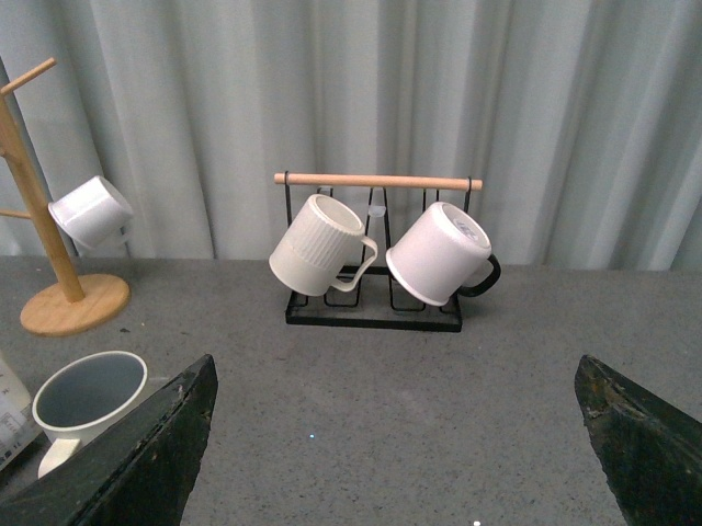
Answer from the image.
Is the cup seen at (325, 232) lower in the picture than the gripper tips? no
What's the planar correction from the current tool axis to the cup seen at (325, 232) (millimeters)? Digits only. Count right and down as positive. (-38, 136)
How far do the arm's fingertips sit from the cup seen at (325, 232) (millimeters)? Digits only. 384
